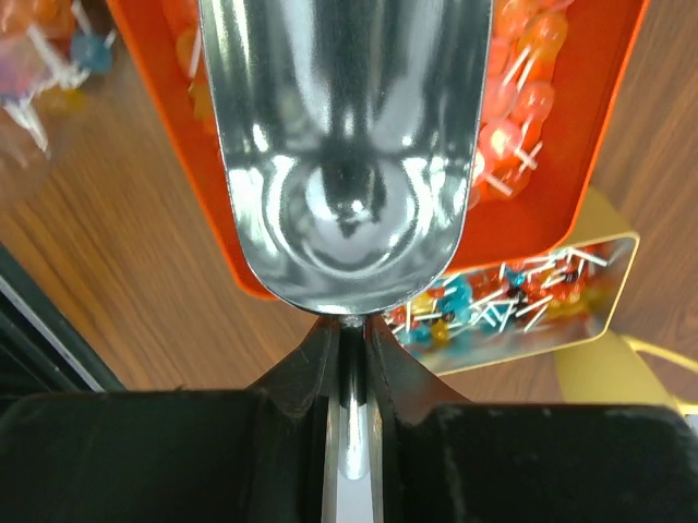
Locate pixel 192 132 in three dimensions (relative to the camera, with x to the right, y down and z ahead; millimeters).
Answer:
(-75, -62, 193)

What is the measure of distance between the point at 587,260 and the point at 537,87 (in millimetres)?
153

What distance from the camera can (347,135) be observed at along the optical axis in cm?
9.4

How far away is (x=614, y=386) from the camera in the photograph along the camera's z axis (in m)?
0.35

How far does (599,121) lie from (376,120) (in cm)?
14.4

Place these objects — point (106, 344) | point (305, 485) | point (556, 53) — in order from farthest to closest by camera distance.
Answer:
point (106, 344) > point (556, 53) > point (305, 485)

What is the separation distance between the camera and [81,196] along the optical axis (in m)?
0.25

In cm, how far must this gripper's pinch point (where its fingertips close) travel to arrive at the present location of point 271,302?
19.2

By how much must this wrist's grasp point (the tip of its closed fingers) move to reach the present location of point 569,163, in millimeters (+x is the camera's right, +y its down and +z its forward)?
(111, -72, 70)

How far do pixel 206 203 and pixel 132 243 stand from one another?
0.373 ft

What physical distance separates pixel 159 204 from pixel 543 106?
0.23 m

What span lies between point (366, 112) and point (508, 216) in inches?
7.48

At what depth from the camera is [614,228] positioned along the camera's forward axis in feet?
0.83

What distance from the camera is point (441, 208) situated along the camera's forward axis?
10.7 cm

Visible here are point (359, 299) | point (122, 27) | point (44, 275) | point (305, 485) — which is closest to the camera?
point (305, 485)

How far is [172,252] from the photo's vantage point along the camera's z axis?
283 millimetres

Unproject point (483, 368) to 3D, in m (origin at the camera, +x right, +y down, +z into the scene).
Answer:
(0.129, 0.103, 0.440)

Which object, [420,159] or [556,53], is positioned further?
[556,53]

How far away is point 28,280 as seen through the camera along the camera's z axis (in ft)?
0.95

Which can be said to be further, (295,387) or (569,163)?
(569,163)

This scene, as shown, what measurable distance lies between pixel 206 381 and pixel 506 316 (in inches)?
10.77

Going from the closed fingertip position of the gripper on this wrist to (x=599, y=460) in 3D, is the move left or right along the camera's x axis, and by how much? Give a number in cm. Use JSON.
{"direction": "right", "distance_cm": 1.9}

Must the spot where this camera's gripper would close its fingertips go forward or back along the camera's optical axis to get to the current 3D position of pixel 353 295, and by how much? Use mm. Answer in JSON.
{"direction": "back", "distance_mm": 33}

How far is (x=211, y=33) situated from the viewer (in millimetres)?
82

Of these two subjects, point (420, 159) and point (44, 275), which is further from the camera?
point (44, 275)

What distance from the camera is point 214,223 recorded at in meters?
0.20

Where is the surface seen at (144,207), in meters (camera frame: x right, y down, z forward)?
(-0.128, -0.037, 0.256)
